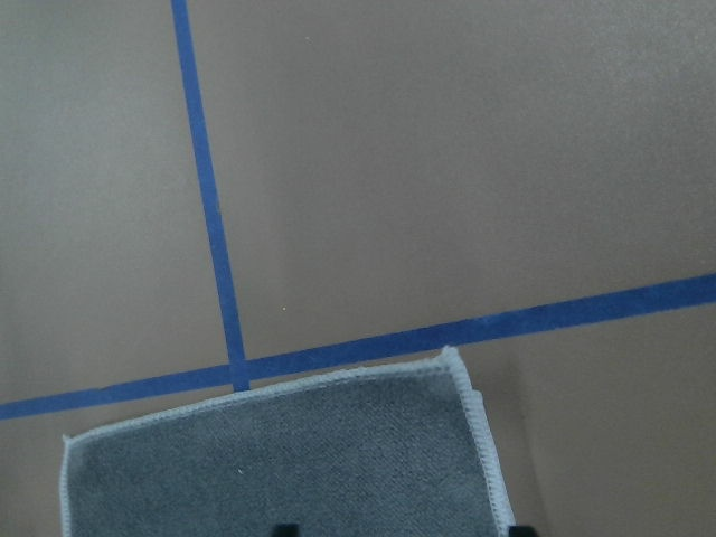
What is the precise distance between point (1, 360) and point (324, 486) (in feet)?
0.774

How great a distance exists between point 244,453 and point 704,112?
0.798 ft

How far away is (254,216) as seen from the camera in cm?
26.0

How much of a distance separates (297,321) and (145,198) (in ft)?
0.386

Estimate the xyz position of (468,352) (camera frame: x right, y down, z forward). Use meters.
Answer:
(0.046, 0.036, 0.215)

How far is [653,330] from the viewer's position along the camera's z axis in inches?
7.44

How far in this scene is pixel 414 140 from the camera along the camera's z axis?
0.752 ft

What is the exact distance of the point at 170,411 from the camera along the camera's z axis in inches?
10.76

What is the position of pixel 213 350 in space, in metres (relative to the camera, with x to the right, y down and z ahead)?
(-0.074, 0.043, 0.265)

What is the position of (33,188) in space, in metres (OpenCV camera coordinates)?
(-0.206, -0.050, 0.326)

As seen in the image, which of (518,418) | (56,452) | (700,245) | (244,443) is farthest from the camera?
(56,452)

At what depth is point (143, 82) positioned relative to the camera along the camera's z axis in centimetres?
29.4

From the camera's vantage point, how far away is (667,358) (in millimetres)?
187

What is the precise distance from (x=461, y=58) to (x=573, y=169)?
6.8 centimetres

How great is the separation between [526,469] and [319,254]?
0.418 feet

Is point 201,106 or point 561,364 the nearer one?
point 561,364

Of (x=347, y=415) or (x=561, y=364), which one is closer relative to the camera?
(x=561, y=364)

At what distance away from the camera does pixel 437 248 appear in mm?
222

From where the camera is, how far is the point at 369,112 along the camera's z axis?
0.781 feet

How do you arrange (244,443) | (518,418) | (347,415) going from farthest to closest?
(244,443), (347,415), (518,418)

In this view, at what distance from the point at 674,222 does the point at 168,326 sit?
9.44 inches

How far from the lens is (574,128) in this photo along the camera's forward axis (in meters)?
0.204

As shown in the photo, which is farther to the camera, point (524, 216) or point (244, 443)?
point (244, 443)
